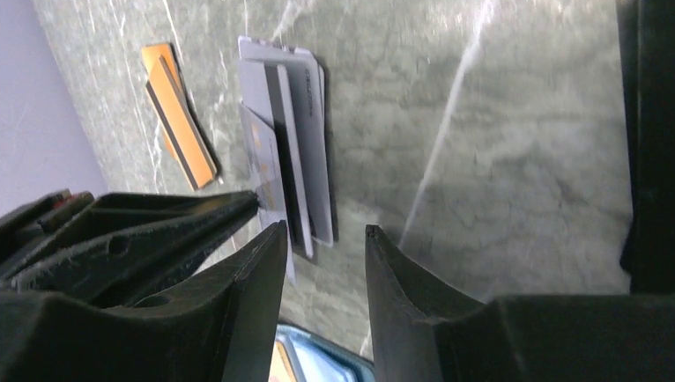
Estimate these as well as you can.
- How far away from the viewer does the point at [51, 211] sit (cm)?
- The camera is 17.5 cm from the point at [51, 211].
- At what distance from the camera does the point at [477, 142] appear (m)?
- Estimated at 0.106 m.
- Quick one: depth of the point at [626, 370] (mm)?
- Its depth is about 29 mm.
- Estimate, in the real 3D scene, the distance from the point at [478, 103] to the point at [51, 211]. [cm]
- approx 18.8 cm
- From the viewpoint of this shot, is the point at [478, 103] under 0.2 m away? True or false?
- True
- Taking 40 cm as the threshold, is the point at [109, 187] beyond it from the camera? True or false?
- True
